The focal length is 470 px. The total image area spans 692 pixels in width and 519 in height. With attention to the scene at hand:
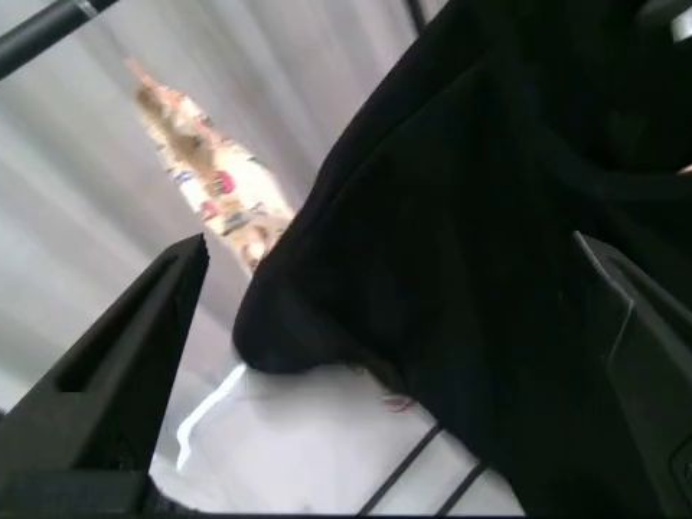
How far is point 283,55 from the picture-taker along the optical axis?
127.0cm

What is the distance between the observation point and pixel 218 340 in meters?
1.526

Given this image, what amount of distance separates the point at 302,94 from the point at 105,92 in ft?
1.727

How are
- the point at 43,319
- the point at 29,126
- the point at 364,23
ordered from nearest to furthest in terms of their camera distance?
the point at 29,126 < the point at 43,319 < the point at 364,23

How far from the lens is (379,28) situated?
1426mm

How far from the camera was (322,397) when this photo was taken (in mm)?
1384

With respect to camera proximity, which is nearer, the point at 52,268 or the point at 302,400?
the point at 52,268

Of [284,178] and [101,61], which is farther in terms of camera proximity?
[284,178]

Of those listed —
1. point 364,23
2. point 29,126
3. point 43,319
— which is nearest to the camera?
point 29,126

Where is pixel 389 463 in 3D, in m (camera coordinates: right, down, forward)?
(0.111, 0.512, 1.172)

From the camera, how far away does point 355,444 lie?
1.245 metres

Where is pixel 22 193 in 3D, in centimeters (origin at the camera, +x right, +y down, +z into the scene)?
(-70.8, -14.4, 102.3)

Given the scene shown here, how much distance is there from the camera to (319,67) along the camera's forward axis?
4.450 ft

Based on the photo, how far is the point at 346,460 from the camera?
122.5 centimetres

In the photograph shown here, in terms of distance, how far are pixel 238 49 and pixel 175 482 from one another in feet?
4.083

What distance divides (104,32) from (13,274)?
58.2 centimetres

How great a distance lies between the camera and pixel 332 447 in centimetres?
126.7

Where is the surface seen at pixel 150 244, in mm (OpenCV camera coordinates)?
(-525, -40, 1266)

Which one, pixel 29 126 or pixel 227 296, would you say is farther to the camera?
pixel 227 296

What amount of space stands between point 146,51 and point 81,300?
63.9 centimetres

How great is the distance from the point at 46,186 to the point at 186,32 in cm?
47.1

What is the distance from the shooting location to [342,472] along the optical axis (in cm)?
121.0

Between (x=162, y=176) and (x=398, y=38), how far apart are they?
0.845 m
